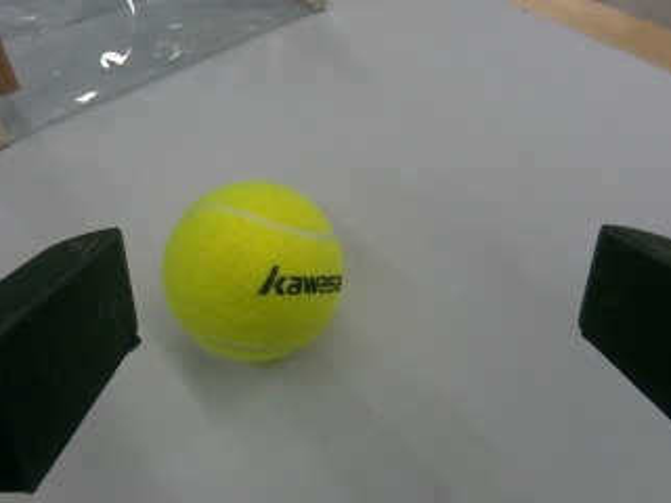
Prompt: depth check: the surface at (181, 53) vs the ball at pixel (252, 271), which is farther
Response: surface at (181, 53)

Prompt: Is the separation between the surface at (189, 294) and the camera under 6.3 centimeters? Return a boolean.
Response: false

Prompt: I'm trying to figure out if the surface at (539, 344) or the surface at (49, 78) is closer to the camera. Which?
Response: surface at (539, 344)

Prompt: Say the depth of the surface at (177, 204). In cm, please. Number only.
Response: 23.5

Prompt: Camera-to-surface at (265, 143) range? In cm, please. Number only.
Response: 26.4

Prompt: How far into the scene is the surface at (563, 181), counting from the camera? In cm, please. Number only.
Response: 24.9

